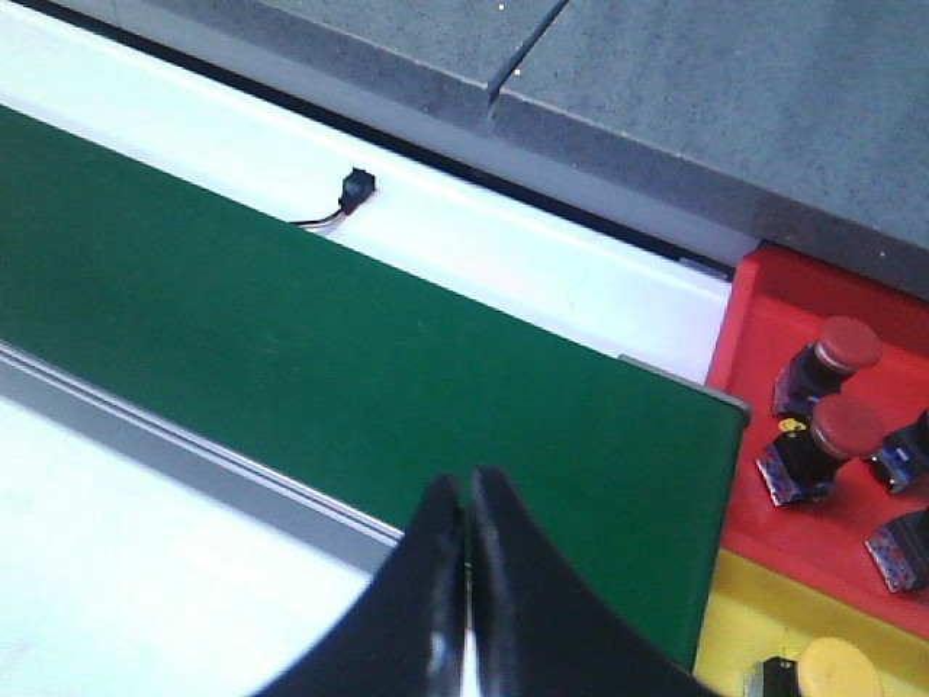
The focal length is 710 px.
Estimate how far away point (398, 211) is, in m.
0.568
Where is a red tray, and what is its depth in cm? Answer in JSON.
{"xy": [786, 291], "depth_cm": 54.0}
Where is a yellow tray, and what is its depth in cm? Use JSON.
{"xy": [762, 616], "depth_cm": 39.9}
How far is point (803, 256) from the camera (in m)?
0.526
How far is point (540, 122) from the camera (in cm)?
52.6
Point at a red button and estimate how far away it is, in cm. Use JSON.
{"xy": [849, 341], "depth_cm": 42.8}
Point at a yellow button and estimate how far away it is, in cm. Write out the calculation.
Position in the image: (833, 668)
Edges: (797, 667), (874, 667)
Size in the image = 874 − 797 = 77 px
Actual size ≈ 3.5 cm
Depth = focal length × actual size / size in the image = 710 × 3.5 / 77 = 32.3 cm
